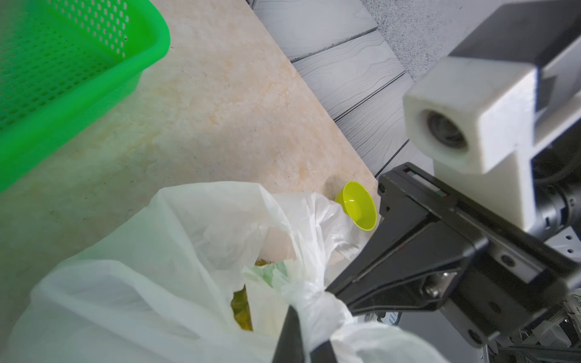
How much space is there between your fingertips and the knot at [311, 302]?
1.4 cm.
